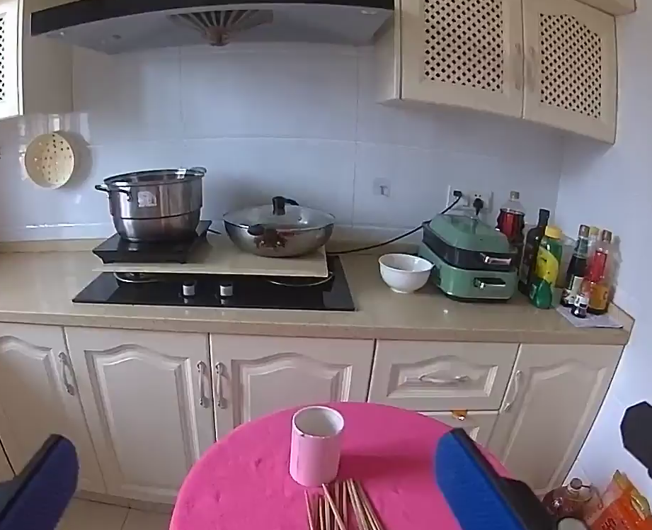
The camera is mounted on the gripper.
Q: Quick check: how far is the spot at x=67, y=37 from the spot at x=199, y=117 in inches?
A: approx. 21.6 inches
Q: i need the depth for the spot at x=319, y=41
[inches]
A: approx. 52.7 inches
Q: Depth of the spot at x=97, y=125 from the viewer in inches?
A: approx. 53.8 inches
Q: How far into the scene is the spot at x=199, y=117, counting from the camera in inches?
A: approx. 54.9 inches
